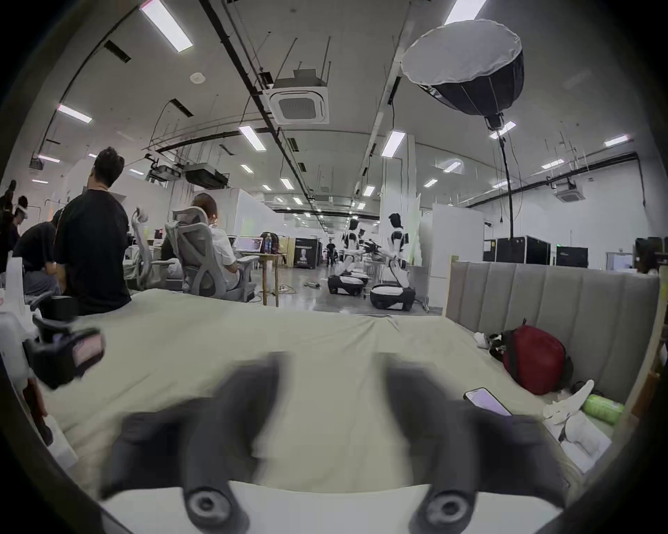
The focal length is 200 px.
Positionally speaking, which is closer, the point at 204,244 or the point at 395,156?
the point at 204,244

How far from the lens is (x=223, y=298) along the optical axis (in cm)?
126.5

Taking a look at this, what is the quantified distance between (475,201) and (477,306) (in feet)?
25.618

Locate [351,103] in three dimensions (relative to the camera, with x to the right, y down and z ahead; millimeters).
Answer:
(452, -4233, 3962)

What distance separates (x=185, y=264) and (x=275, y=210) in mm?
6974

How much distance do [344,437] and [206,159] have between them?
8057 mm

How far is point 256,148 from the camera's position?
13.936ft

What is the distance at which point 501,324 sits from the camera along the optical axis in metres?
0.608

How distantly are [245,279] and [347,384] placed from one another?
49.87 inches

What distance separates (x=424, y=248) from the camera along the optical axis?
335.3 cm

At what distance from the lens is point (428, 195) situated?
6421 millimetres

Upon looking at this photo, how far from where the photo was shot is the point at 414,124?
14.870 ft

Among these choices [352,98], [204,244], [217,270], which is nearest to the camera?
[204,244]

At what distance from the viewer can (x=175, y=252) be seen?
41.25 inches

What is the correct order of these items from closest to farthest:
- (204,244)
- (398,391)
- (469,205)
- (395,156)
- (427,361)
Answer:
(398,391)
(427,361)
(204,244)
(395,156)
(469,205)

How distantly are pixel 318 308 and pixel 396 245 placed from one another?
4.972ft

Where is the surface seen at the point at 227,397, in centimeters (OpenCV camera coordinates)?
(-23.1, 28.1, 32.7)

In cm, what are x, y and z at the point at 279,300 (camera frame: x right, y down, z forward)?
(-86.8, 52.6, 307.5)

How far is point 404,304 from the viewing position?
2875 millimetres

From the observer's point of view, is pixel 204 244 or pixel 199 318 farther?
pixel 204 244

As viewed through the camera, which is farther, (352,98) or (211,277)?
(352,98)

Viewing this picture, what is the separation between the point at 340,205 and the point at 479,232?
5525 mm

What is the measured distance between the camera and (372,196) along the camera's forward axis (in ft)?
23.337
